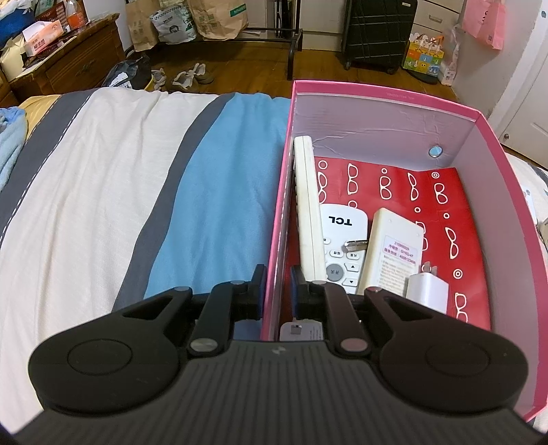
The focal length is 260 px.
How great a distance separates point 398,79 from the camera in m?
1.198

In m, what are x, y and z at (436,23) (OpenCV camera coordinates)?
(0.954, -1.115, 0.987)

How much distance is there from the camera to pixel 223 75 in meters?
1.155

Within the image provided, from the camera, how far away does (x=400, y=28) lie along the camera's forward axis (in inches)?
37.64

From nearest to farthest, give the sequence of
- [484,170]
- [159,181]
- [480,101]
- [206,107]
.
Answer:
[484,170], [159,181], [206,107], [480,101]

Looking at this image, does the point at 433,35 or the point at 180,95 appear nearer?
the point at 180,95

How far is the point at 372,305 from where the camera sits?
3.15 inches

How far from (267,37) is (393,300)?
1644mm

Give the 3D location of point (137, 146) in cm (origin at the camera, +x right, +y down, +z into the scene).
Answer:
(-19.3, -8.9, 31.3)

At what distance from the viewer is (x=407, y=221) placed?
0.646ft

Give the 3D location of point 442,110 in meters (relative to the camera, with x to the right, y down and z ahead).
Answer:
(0.162, -0.098, 0.198)

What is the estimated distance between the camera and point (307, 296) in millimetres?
99

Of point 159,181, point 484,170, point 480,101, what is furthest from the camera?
point 480,101

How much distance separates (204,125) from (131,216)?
6.17 inches

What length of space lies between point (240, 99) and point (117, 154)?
200 mm

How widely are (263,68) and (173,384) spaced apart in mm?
1387

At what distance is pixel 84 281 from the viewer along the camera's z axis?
0.214 metres

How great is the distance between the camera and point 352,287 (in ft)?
0.608

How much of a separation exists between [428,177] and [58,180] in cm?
50.6

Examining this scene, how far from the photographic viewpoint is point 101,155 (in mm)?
308

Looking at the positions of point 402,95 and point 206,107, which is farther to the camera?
point 206,107

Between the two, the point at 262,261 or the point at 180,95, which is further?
the point at 180,95

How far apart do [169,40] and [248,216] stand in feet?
4.344
